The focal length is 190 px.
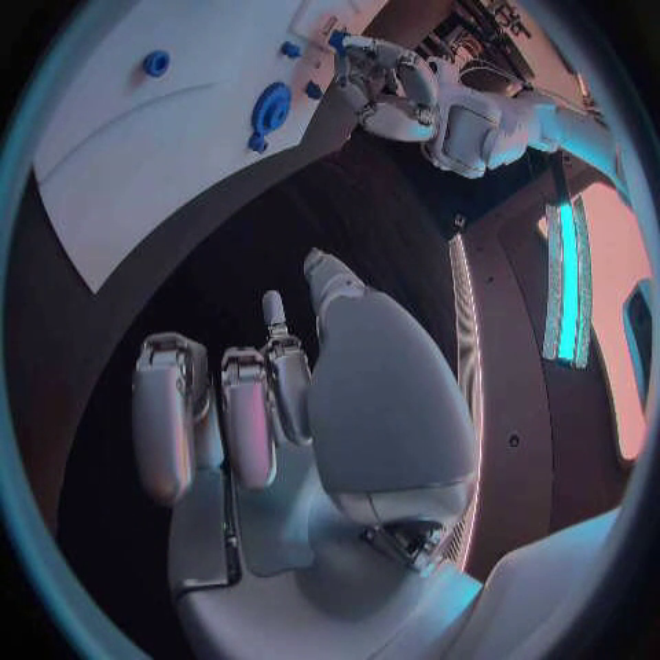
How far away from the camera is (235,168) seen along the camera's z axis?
0.671 ft

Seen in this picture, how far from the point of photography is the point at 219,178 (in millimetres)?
189

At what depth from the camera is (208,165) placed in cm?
15.5

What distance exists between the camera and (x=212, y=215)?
23.8 cm

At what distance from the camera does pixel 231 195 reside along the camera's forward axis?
25.1cm

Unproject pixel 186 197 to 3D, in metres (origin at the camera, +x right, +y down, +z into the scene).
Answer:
(-0.160, -0.123, 0.158)

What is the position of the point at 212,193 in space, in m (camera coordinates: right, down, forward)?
(-0.154, -0.151, 0.201)

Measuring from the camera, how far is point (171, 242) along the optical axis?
18.2 cm

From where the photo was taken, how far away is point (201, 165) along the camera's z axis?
0.145 meters

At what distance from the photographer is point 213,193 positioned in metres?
0.203

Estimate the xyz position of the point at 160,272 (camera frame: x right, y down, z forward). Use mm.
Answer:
(-227, -63, 191)

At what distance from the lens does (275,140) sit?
0.232 metres
